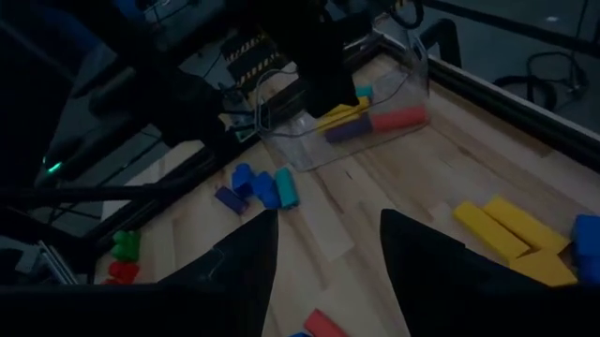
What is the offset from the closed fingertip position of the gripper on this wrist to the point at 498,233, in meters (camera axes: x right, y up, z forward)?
(0.190, -0.047, 0.201)

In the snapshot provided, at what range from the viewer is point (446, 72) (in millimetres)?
476

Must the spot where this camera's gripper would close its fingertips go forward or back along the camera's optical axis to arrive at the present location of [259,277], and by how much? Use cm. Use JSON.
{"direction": "back", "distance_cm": 3.2}

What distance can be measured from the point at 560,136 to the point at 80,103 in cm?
125.5

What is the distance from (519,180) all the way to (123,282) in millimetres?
617

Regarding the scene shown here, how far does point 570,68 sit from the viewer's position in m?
1.340

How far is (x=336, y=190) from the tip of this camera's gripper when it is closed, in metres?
0.348

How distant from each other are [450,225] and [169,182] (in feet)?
1.692

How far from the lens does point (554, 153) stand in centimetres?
34.5

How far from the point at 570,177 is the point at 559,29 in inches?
65.30

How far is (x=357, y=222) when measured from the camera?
1.338ft

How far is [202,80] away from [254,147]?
157 mm

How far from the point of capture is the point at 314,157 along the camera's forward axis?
1.685 ft

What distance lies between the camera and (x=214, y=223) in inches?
20.97

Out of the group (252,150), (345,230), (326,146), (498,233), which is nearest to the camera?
(498,233)

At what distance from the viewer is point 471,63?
5.383 feet

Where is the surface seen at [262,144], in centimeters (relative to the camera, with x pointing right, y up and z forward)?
(-7.8, 4.9, 60.0)

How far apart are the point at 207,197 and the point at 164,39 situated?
0.509 metres

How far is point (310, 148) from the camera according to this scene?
529 mm

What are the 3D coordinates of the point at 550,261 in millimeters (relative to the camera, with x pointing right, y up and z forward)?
(218, -81, 265)

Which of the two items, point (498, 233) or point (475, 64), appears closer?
point (498, 233)

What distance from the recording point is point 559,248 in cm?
27.9

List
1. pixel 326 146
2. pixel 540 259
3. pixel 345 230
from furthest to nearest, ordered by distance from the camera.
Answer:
pixel 326 146 > pixel 345 230 > pixel 540 259

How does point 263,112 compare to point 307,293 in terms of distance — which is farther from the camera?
point 263,112

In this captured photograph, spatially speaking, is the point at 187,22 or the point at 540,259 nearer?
the point at 540,259

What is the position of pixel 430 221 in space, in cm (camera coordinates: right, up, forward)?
(15.3, -6.2, 36.4)

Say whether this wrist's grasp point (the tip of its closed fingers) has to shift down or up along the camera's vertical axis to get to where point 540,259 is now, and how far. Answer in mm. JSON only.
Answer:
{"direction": "down", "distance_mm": 62}
